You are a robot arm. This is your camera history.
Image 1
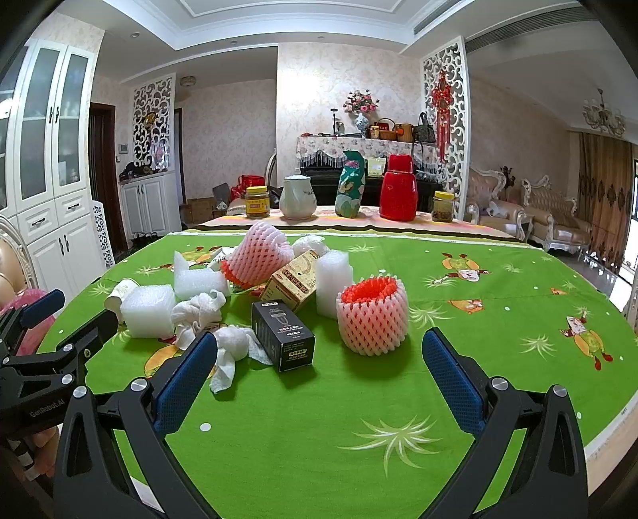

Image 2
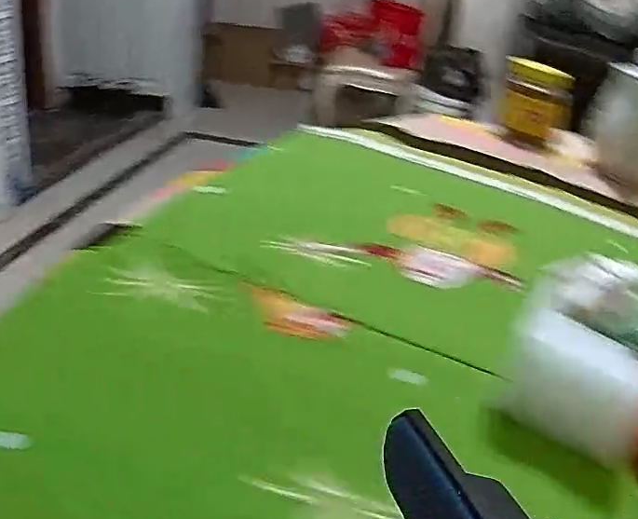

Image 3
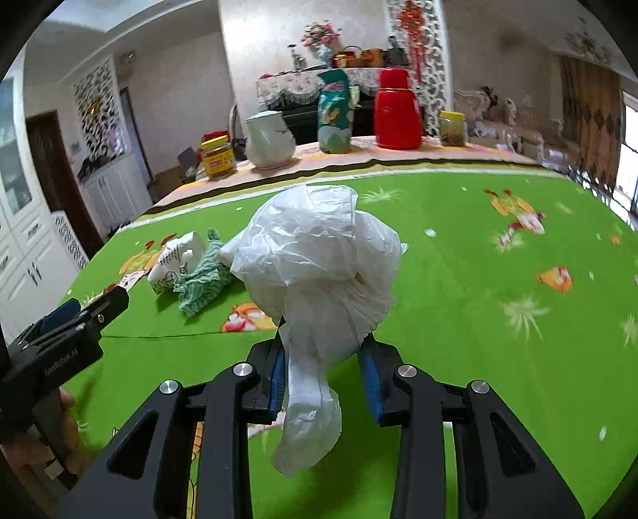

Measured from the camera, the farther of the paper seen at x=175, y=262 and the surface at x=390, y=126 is the surface at x=390, y=126.
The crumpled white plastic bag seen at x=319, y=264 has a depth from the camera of 8cm.
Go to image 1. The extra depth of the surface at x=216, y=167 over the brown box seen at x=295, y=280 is 334cm.
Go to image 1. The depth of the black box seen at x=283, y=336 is 23cm.
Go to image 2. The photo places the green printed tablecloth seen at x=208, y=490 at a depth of 23cm.
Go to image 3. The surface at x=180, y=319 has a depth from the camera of 22cm.
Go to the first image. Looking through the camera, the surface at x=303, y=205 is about 78cm away.
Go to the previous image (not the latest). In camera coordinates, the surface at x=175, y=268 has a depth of 37cm.
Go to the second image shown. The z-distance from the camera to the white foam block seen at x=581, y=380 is 26cm.
